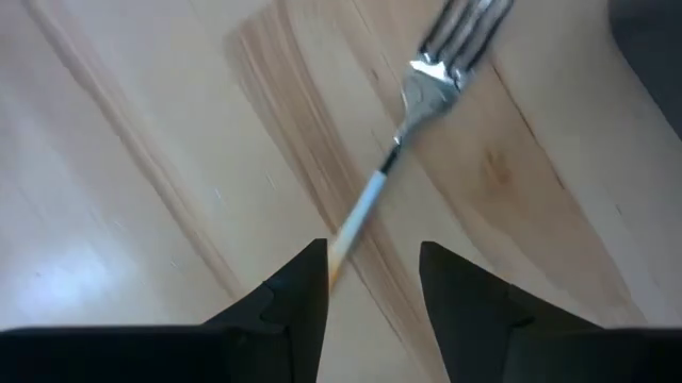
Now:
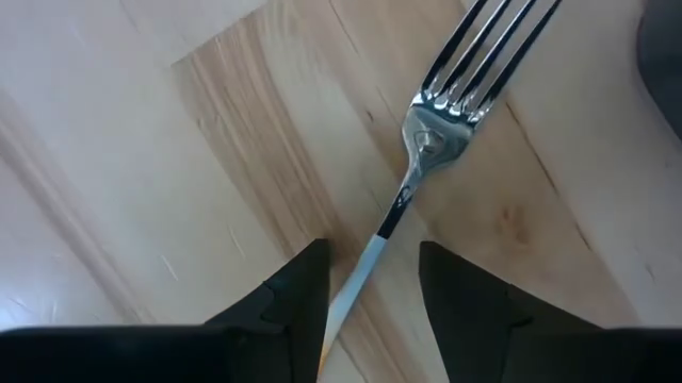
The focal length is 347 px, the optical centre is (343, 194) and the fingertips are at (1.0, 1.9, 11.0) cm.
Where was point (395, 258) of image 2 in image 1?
[394, 192]
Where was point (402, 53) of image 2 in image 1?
[402, 26]
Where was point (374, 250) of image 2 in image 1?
[377, 185]
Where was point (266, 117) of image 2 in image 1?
[293, 79]
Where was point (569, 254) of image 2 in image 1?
[545, 194]
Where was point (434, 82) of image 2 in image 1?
[427, 47]
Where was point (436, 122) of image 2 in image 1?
[429, 80]
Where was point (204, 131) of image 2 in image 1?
[245, 89]
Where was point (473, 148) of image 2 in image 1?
[461, 101]
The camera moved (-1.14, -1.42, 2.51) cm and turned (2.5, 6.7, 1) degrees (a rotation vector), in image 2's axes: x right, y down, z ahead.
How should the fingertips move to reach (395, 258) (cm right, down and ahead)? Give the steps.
Same point in image 1: (394, 192)
Lens distortion: small
Without the rotation = (394, 192) rotated by (-2.5, -6.7, -1) degrees = (353, 207)
Parallax in y = 207 - 258 = -51 px
Pixels from centre = 207 - 194 = 13 px
Depth = (focal length × move down - pixels from centre × move ahead) / parallax = (347 × (-1.42) - 13 × 2.51) / (-51) = (-492.74 - 32.63) / (-51) = -525.37 / (-51) = 10.3 cm
Right of the camera = (x - centre x) × depth / focal length = (395 - 343) × 10.3 / 347 = 1.5 cm
Down from the camera = (y - centre y) × depth / focal length = (258 - 194) × 10.3 / 347 = 1.9 cm
From the fingertips = (right, down, depth) - fingertips = (1.5, 1.9, 10.3) - (1.0, 1.9, 11.0) = (0.5, 0.0, -0.7) cm
Is that point where the fingertips would close? yes
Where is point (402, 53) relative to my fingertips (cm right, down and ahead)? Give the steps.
Same point in image 1: (402, 26)
Lens distortion: small
Without the rotation = (402, 26) rotated by (-2.5, -6.7, -1) degrees = (357, 46)
Parallax in x = 357 - 402 = -45 px
Pixels from centre = 357 - 343 = 14 px
Depth = (focal length × move right - pixels from centre × move ahead) / parallax = (347 × (-1.14) - 14 × 2.51) / (-45) = (-395.58 - 35.14) / (-45) = -430.72 / (-45) = 9.6 cm
Right of the camera = (x - centre x) × depth / focal length = (402 - 343) × 9.6 / 347 = 1.6 cm
Down from the camera = (y - centre y) × depth / focal length = (53 - 194) × 9.6 / 347 = -3.9 cm
From the fingertips = (right, down, depth) - fingertips = (1.6, -3.9, 9.6) - (1.0, 1.9, 11.0) = (0.6, -5.8, -1.4) cm
Is that point where the fingertips would close? no
